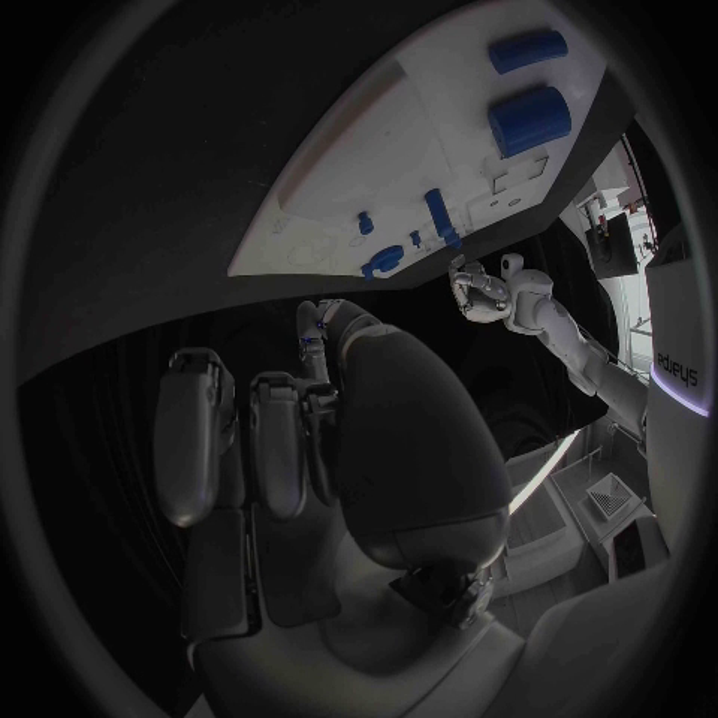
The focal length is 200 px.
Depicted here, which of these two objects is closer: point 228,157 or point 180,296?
point 228,157

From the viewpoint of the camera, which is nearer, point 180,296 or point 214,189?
point 214,189

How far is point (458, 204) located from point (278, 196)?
0.751 feet

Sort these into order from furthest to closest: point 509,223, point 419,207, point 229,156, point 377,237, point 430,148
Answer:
point 509,223 > point 377,237 > point 419,207 > point 430,148 > point 229,156

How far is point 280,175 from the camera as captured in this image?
0.112 metres

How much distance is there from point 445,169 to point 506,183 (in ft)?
0.296

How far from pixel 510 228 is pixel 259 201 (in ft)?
1.830

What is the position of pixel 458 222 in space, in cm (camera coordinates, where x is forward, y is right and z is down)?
(27.2, 16.9, -17.7)

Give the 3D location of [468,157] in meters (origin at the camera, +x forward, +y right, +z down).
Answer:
(0.135, 0.108, -0.152)

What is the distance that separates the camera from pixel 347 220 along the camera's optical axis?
6.61 inches

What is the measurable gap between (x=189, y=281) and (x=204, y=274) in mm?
19

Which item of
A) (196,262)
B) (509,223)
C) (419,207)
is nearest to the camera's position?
(196,262)

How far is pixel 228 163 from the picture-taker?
0.087 m

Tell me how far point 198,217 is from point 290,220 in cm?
7.8

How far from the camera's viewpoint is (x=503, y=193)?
0.633ft

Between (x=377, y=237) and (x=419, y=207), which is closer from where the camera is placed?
(x=419, y=207)

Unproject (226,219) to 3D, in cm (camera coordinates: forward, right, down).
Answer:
(12.7, -10.1, -8.9)

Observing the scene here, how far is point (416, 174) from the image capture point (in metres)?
0.132

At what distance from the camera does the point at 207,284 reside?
190 millimetres

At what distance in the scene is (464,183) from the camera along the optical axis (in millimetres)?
175

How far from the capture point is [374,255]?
315 millimetres

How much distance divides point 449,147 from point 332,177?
10.4cm

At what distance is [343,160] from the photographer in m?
0.101
